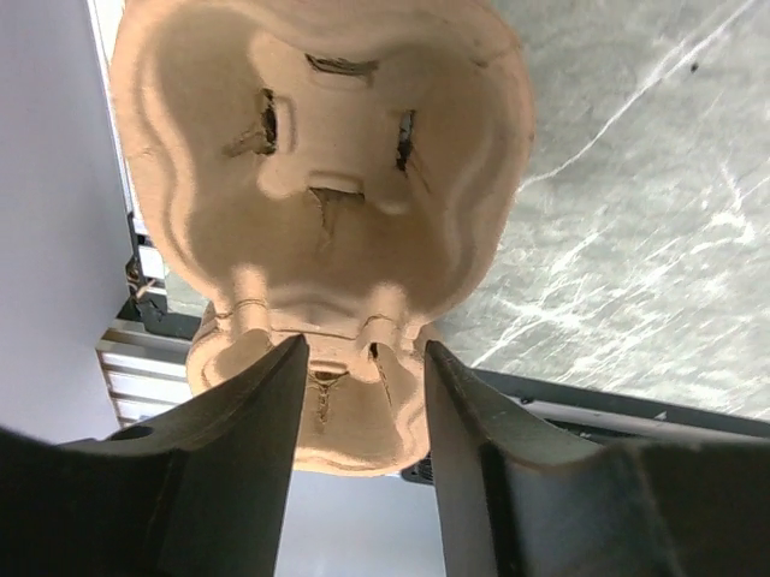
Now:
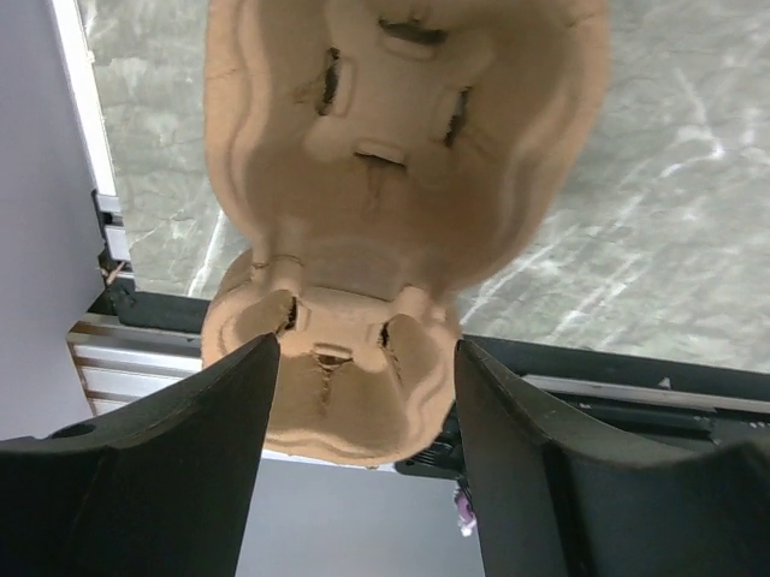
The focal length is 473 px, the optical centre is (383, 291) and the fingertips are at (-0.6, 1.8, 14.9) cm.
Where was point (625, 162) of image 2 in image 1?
[657, 238]
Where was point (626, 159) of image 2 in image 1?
[659, 235]
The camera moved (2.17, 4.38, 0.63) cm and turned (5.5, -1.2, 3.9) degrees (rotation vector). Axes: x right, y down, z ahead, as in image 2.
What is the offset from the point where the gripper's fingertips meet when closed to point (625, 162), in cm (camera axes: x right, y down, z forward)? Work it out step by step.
In image 1: (657, 238)
Lens distortion: small
With the camera's turn undone = (657, 238) rotated by (-5.5, 1.2, -3.9) degrees = (665, 264)
Shift in y = 264 - 162 = 102 px
Pixels from centre = 264 - 291 = -27 px
Depth = (focal length × move down - pixels from centre × move ahead) / shift = (473 × 4.38 - (-27) × 0.63) / 102 = (2071.74 - (-17.01)) / 102 = 2088.75 / 102 = 20.5 cm
Right of the camera = (x - centre x) × depth / focal length = (625 - 383) × 20.5 / 473 = 10.5 cm
Down from the camera = (y - centre y) × depth / focal length = (162 - 291) × 20.5 / 473 = -5.6 cm
From the fingertips = (right, down, depth) - fingertips = (10.5, -5.6, 20.5) - (-0.6, 1.8, 14.9) = (11.1, -7.4, 5.6) cm
Is that point where the fingertips would close? no
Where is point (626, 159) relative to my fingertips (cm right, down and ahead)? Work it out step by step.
In image 1: (659, 235)
Lens distortion: small
With the camera's turn undone = (659, 235) rotated by (-5.5, 1.2, -3.9) degrees = (667, 261)
Shift in y = 261 - 159 = 102 px
Pixels from centre = 261 - 291 = -30 px
Depth = (focal length × move down - pixels from centre × move ahead) / shift = (473 × 4.38 - (-30) × 0.63) / 102 = (2071.74 - (-18.9)) / 102 = 2090.64 / 102 = 20.5 cm
Right of the camera ≈ 10.7 cm
Down from the camera ≈ -5.8 cm
From the fingertips = (right, down, depth) - fingertips = (10.7, -5.8, 20.5) - (-0.6, 1.8, 14.9) = (11.3, -7.6, 5.6) cm
Is that point where the fingertips would close? no
